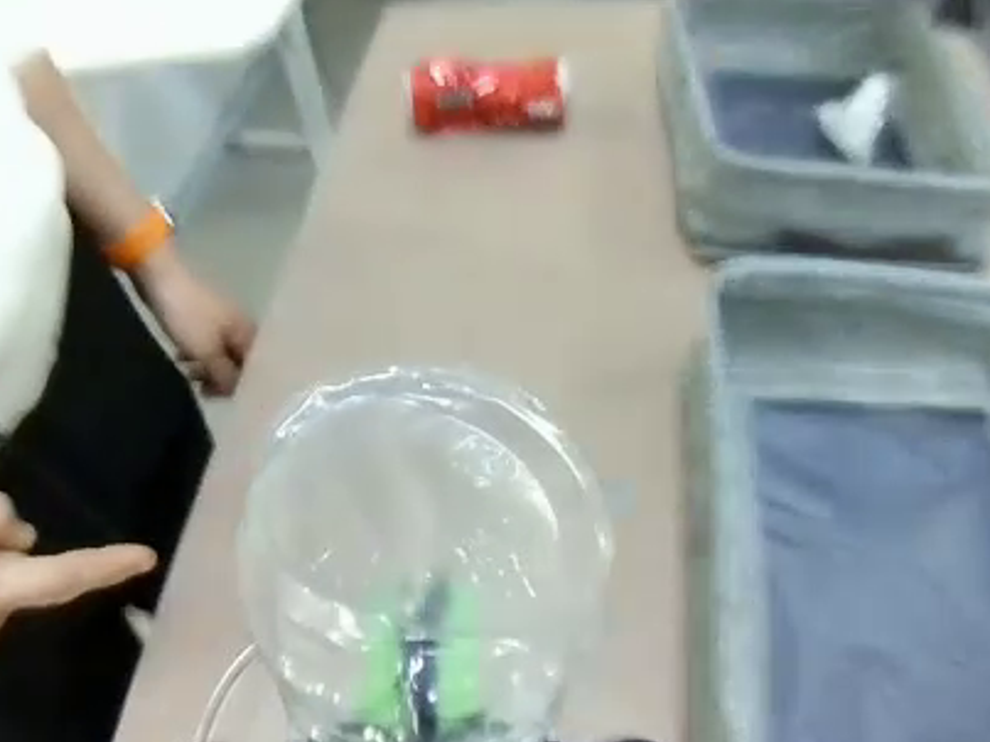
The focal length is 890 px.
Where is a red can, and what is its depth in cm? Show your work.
Pixel: (455, 94)
Endpoints: (411, 95), (566, 95)
Span in pixels = 566 − 411 = 155 px
Actual span ≈ 12.1 cm
Depth = focal length × actual span / span in pixels = 890 × 12.1 / 155 = 69.5 cm
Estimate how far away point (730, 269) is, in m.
0.439
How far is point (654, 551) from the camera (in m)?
0.441
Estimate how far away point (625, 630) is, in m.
0.418
